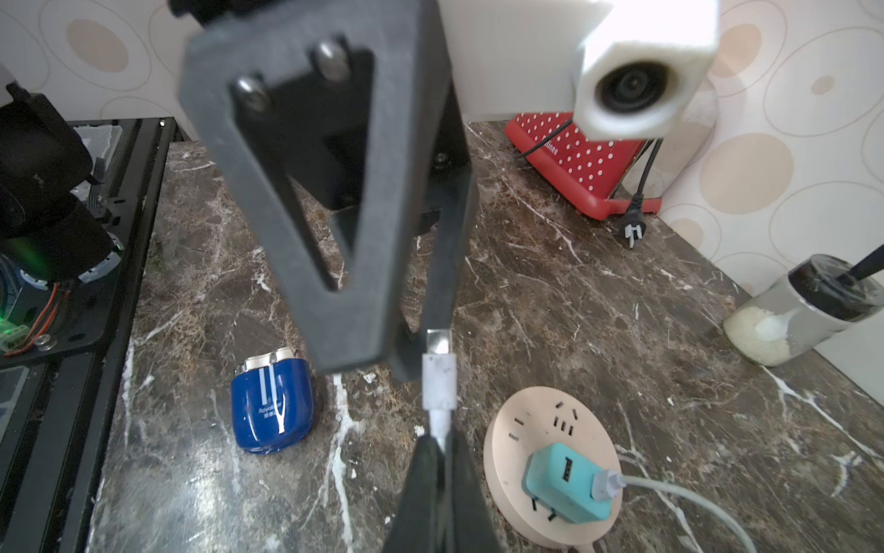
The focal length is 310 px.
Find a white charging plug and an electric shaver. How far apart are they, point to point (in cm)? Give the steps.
White charging plug: pixel (438, 379), depth: about 9.2 cm
Electric shaver: pixel (273, 407), depth: about 22.8 cm
Offset across the image: about 13.8 cm
Depth offset = 22.8 - 9.2 = 13.6 cm
Distance = sqrt(offset across the image^2 + depth offset^2) = sqrt(13.8^2 + 13.6^2) = 19.4 cm
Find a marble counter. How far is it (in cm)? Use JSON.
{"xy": [573, 311], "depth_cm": 36.7}
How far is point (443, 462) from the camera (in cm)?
8.0
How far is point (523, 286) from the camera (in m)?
0.38
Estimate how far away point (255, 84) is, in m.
0.07
